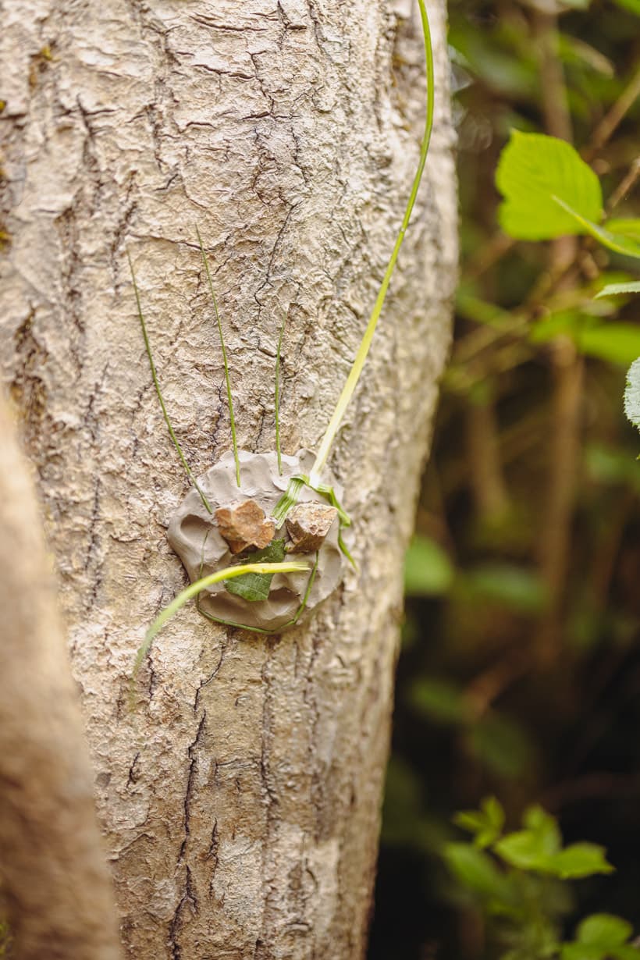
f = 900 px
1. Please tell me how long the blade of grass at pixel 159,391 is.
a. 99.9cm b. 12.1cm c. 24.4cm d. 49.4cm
b. 12.1cm
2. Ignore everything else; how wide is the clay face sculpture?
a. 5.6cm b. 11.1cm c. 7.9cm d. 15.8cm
c. 7.9cm
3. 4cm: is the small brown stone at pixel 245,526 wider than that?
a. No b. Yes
a. No
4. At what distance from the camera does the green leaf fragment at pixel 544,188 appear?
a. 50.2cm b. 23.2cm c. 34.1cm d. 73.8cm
a. 50.2cm
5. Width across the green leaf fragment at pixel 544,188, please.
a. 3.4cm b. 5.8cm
b. 5.8cm
